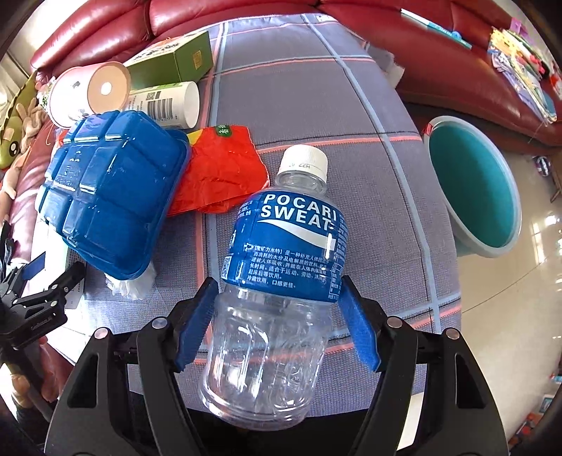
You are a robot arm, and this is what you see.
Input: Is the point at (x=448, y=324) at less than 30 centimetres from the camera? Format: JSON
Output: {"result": true}
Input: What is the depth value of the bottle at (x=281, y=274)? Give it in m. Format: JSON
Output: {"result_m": 0.092}
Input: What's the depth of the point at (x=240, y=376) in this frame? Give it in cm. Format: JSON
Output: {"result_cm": 8.0}
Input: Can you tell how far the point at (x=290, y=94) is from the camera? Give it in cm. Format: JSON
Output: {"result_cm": 19.8}
